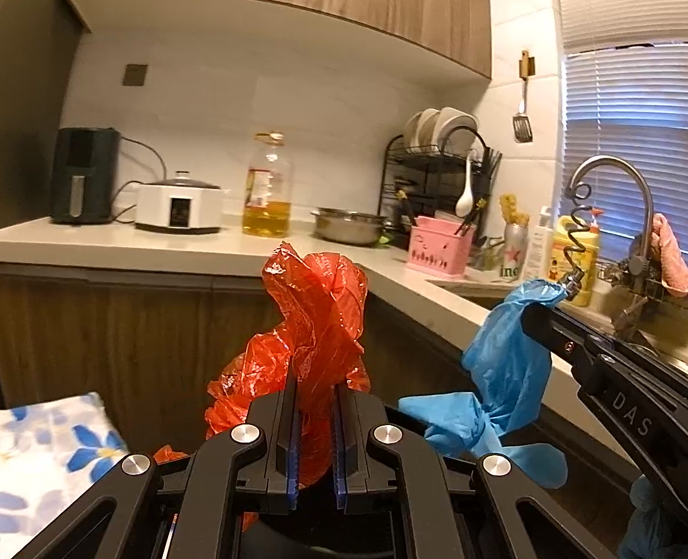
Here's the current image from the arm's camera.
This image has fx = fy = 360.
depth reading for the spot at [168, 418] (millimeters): 772
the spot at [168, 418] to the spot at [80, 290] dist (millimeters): 390
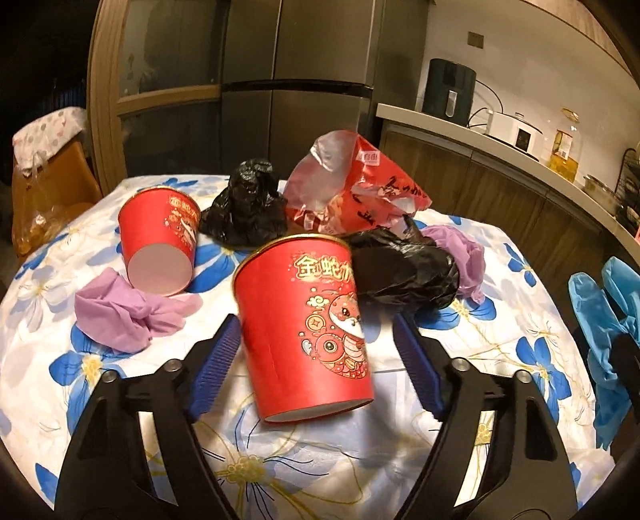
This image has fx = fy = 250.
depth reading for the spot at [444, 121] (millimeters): 592
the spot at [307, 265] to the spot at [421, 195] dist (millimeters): 150
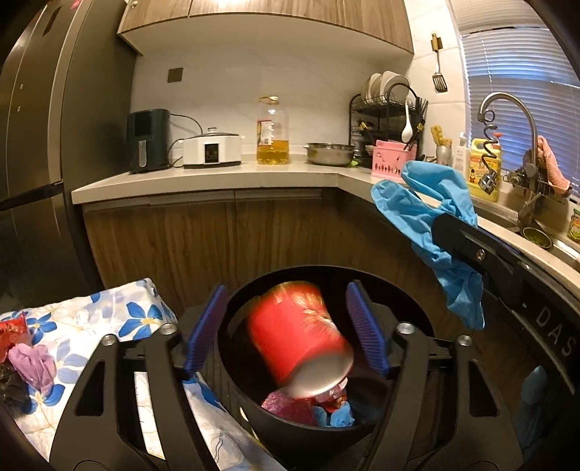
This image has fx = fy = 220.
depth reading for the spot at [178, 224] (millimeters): 667
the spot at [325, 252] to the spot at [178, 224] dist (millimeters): 533
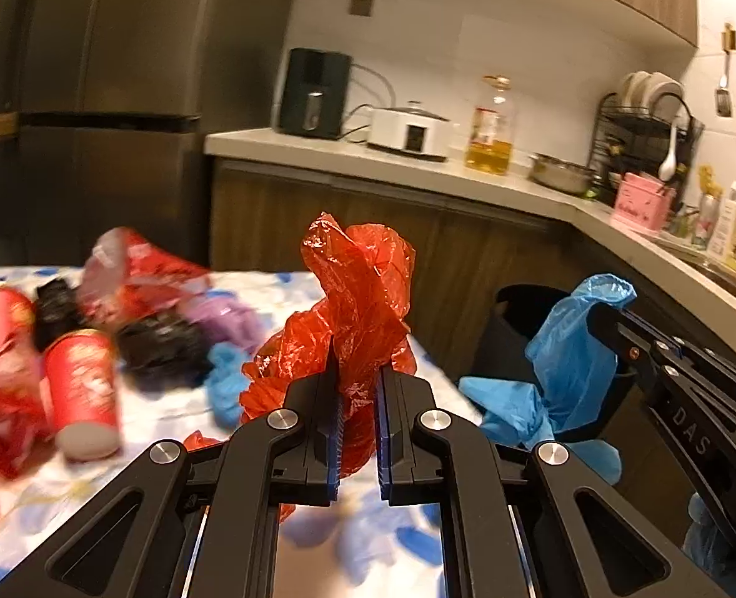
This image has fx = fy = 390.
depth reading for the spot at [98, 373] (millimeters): 227
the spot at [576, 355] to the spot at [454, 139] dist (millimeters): 1340
